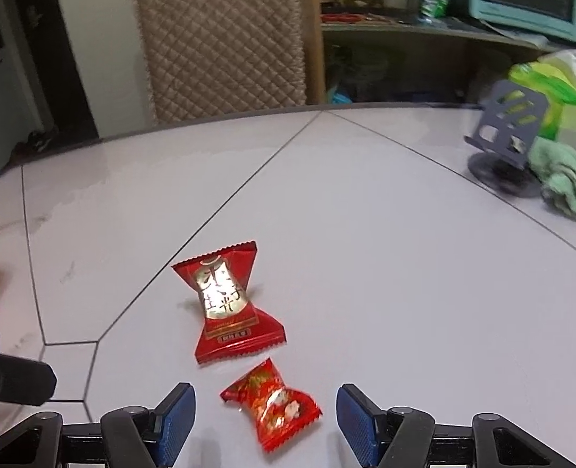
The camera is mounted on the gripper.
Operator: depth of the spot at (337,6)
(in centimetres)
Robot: Somewhere near 94 centimetres.
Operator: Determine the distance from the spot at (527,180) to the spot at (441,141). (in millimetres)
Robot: They're about 109 millimetres apart.
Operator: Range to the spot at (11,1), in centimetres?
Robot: 206 centimetres, roughly.
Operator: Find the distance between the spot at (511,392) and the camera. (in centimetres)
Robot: It's 18 centimetres away.
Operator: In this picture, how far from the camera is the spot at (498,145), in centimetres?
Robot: 32 centimetres from the camera.
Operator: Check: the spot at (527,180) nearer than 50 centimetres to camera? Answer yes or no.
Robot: yes
